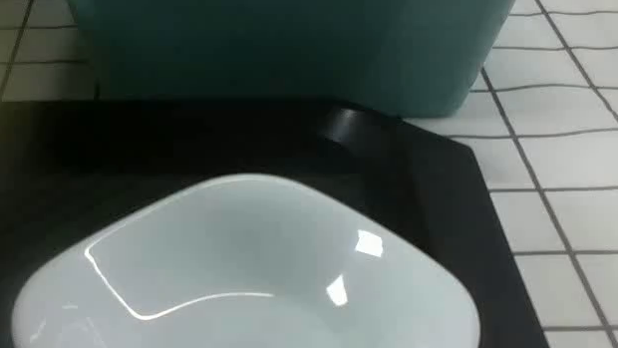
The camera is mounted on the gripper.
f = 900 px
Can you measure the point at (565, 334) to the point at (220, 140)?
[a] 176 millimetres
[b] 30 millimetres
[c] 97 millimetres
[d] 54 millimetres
[a]
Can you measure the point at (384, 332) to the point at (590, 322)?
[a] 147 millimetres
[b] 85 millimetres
[b]
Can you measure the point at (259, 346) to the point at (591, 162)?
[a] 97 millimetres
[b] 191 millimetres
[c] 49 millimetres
[b]
